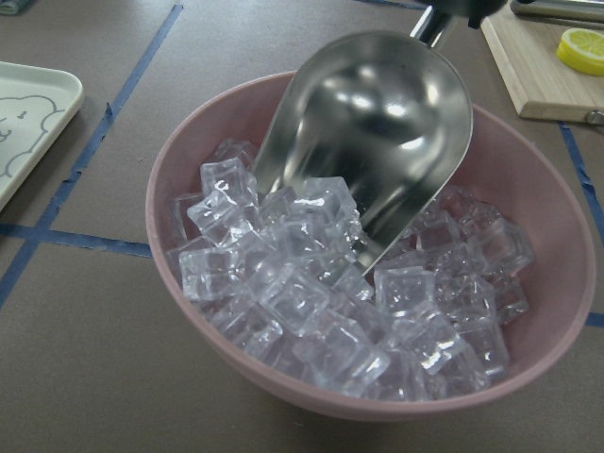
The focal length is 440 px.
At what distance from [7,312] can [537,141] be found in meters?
0.423

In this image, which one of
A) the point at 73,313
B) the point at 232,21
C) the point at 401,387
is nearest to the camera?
the point at 401,387

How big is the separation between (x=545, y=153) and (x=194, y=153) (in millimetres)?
307

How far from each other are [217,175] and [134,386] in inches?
4.79

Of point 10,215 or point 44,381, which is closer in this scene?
point 44,381

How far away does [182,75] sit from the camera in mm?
406

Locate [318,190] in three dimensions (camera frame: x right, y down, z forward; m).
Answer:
(0.008, -0.020, 0.229)

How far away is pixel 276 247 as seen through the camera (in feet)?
0.677

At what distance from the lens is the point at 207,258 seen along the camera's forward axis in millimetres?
199

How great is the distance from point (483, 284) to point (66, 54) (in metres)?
0.416

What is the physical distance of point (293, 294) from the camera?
0.634ft

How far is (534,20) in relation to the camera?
494mm

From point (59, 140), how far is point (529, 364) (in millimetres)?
350

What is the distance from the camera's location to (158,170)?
7.93 inches

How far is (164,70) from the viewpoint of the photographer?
408mm

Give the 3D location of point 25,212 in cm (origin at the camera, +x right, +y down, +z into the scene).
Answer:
(-18.9, -1.1, 29.8)

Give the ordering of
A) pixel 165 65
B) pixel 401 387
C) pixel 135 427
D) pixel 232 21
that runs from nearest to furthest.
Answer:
pixel 401 387, pixel 135 427, pixel 165 65, pixel 232 21

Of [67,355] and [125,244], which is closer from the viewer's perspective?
[67,355]

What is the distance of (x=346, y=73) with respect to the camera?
0.764 ft

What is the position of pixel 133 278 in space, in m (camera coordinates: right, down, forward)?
(-0.105, 0.031, 0.274)

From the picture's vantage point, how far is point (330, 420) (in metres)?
0.232

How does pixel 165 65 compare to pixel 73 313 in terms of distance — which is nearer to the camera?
pixel 73 313

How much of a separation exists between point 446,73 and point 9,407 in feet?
0.928
